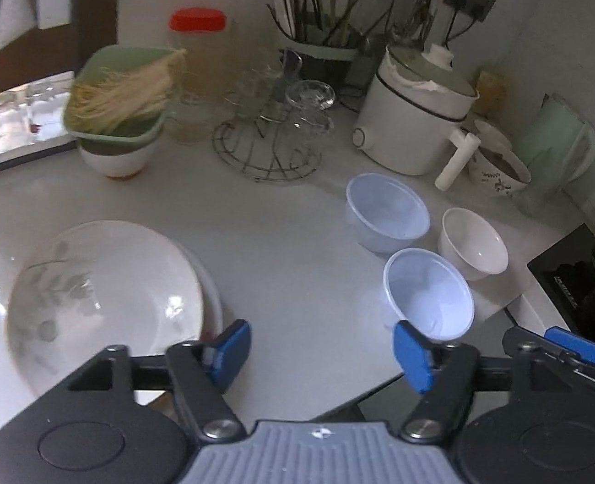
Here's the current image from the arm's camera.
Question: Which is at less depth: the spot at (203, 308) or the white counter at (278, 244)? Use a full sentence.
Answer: Out of the spot at (203, 308) and the white counter at (278, 244), closest to the camera is the spot at (203, 308).

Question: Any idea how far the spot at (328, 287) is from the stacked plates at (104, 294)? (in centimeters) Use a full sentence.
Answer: As the crow flies, the spot at (328, 287) to the stacked plates at (104, 294) is 23.9 cm.

